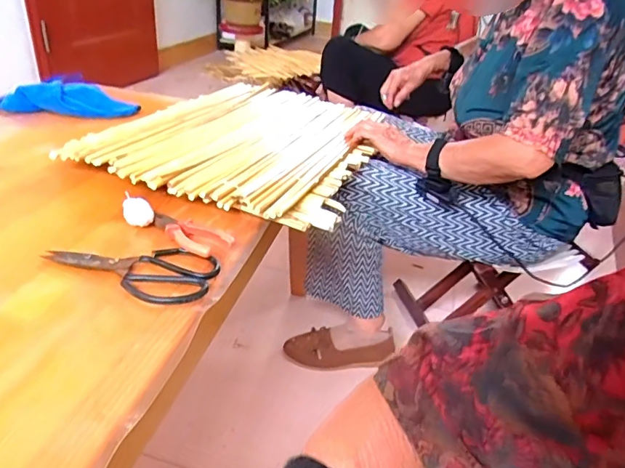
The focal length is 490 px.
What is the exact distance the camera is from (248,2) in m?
2.470

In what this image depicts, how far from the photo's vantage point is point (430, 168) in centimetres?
79.2

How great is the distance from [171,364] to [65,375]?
8.8cm

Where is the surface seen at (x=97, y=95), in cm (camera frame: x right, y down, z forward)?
(-41.5, -26.7, 95.1)

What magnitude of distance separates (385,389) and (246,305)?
0.903 metres

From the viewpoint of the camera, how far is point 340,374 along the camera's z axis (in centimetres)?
100.2

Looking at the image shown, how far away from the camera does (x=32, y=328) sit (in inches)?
18.41

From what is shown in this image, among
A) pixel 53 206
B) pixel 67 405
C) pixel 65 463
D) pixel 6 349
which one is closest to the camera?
pixel 65 463

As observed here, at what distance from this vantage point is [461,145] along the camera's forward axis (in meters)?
0.733

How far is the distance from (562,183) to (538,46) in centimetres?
22.4

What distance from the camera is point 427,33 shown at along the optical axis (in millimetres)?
1549

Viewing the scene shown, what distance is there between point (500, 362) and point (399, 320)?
0.928 m

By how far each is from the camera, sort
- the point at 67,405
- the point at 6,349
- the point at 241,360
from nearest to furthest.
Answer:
the point at 67,405 < the point at 6,349 < the point at 241,360

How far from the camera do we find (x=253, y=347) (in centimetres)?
104.9

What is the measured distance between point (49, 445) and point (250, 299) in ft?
2.640

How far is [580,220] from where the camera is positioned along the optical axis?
2.709 feet

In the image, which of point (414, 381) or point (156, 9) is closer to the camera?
point (414, 381)

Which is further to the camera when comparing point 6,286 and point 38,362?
point 6,286

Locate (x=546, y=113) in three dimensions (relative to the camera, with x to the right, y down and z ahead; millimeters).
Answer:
(317, -164, 667)

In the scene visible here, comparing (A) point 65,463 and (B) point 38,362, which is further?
(B) point 38,362

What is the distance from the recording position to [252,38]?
262.7cm

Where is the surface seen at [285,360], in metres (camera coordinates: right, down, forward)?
(-0.057, 0.262, 1.022)

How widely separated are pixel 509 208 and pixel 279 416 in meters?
0.558
